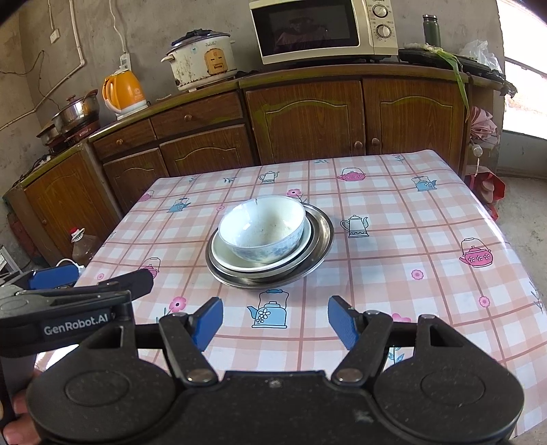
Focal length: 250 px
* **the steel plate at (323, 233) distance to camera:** 14.8 inches
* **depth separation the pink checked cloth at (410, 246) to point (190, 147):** 19.1 inches
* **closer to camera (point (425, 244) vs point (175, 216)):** point (425, 244)
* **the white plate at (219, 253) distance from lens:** 14.1 inches
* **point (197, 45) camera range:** 27.5 inches
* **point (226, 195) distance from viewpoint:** 23.7 inches
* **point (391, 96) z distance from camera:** 25.2 inches
